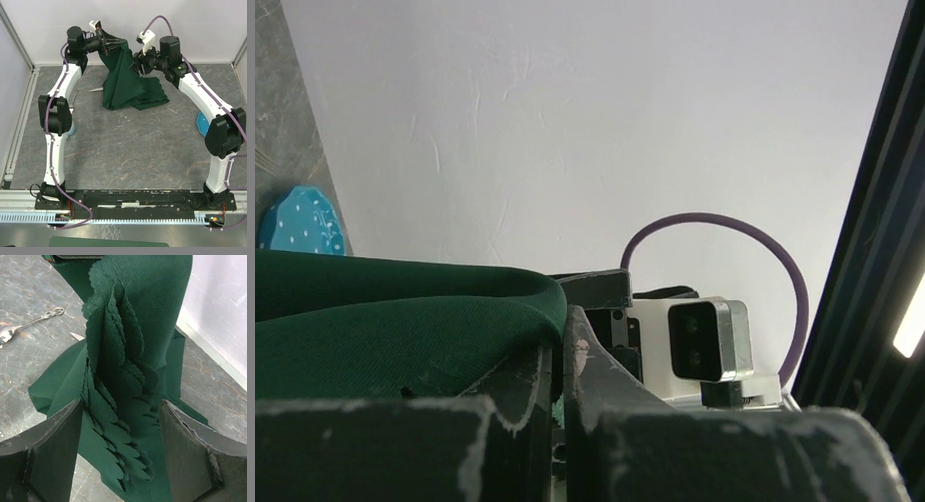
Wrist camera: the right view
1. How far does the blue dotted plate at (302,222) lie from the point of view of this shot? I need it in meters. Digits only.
0.586
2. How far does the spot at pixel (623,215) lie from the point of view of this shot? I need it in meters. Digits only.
0.846
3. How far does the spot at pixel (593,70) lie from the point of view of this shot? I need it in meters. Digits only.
0.713
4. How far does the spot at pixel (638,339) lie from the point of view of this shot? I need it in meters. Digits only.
0.276
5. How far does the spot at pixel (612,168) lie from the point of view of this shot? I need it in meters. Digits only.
0.798
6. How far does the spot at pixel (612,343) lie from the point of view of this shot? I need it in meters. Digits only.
0.271
